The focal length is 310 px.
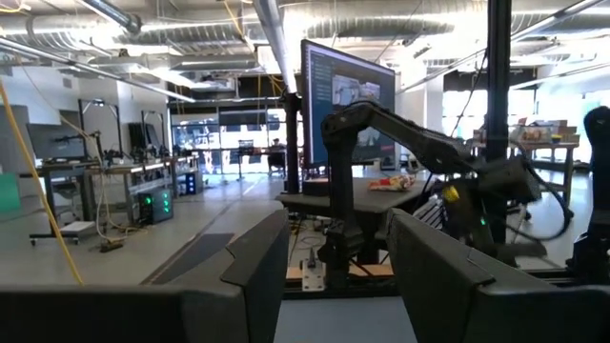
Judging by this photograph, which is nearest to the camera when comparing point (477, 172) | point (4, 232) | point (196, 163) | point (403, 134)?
point (477, 172)

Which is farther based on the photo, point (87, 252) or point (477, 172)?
point (87, 252)

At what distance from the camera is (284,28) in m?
4.12

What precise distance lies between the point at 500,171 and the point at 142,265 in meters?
3.32

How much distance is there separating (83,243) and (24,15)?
3271 millimetres

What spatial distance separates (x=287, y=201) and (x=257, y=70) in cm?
507.0

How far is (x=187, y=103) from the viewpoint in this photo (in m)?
5.94

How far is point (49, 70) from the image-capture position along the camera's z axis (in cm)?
524.8

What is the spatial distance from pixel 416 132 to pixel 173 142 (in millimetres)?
6028

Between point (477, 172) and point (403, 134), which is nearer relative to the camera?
point (477, 172)

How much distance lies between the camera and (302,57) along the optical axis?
1034 mm

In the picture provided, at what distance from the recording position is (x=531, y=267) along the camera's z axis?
2.671ft

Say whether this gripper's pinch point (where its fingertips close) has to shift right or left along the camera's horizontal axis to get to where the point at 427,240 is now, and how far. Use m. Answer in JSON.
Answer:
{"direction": "right", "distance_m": 0.021}

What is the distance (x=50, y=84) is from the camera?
17.246ft

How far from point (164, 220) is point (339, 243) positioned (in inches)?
178.68

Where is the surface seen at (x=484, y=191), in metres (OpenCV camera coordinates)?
(0.271, 0.027, 0.468)

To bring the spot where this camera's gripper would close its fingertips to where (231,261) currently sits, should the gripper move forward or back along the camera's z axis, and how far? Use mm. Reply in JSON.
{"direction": "back", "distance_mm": 40}

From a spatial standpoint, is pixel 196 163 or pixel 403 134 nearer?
pixel 403 134

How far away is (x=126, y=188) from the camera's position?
4418 mm

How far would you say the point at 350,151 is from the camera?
0.68 metres

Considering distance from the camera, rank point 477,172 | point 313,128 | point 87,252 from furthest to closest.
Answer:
point 87,252, point 313,128, point 477,172

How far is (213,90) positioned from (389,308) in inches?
239.20

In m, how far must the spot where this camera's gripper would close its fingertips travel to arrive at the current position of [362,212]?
0.91

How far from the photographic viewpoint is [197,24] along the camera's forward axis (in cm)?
425.2

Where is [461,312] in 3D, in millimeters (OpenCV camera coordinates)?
(31, 27, 61)

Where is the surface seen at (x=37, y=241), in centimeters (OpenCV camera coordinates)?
(-333.3, 83.0, 376.8)

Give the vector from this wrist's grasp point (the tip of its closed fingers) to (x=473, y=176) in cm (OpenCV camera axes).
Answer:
(25.4, -1.5, 37.8)
